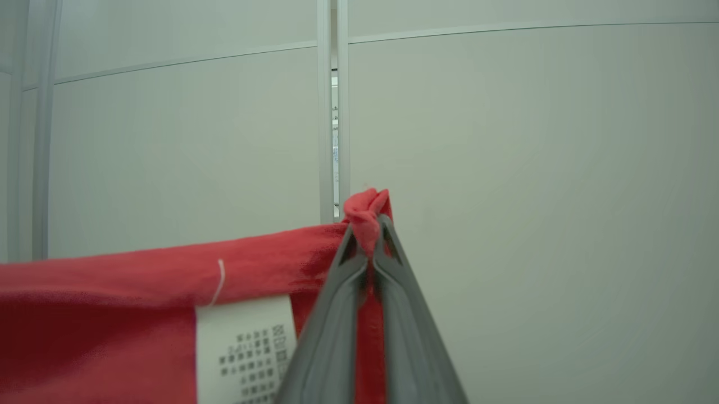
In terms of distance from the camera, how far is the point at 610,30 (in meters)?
0.67

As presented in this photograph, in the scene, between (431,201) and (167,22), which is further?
(167,22)

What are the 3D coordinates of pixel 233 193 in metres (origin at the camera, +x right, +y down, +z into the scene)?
(-0.358, -0.017, 0.805)

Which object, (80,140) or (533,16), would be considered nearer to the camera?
(533,16)

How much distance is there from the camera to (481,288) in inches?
27.09

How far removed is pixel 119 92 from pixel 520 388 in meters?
1.46

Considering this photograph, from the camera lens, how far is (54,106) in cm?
93.3

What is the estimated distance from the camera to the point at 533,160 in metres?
0.68

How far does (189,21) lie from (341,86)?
55.1cm

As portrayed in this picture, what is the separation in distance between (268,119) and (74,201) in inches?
29.11

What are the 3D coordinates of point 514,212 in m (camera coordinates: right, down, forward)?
(0.393, 0.033, 0.686)

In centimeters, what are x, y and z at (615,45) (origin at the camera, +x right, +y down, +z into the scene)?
(65.1, -38.9, 66.3)

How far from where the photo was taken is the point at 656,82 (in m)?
0.64

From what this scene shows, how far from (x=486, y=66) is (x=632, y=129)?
15.23 inches

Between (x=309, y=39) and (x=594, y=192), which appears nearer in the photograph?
(x=594, y=192)

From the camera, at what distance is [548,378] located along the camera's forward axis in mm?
650

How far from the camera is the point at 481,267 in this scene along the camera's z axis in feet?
2.27

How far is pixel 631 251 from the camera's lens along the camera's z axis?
0.64 meters

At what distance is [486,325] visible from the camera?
0.68 m

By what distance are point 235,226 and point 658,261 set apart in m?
1.09

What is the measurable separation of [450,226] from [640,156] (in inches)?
19.22
